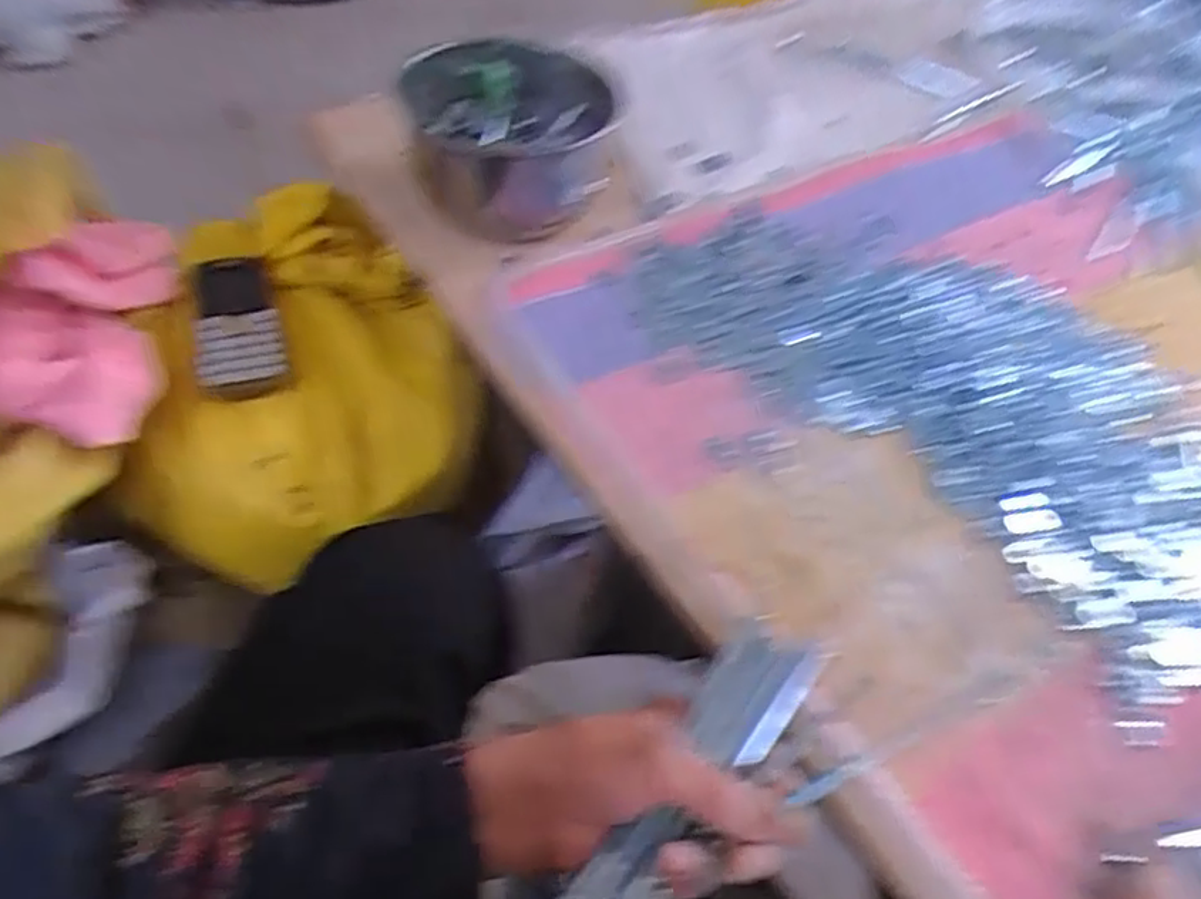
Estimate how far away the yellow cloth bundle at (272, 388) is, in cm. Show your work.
Edges: (108, 493), (446, 321)
Actual size ~ 28.8 cm
Size in the image = sqrt((446 - 108)**2 + (493 - 321)**2) = 379 px
Focal length ~ 820 px
Distance from the camera = focal length * actual size / size in the image = 820 * 28.8 / 379 = 62.3 cm
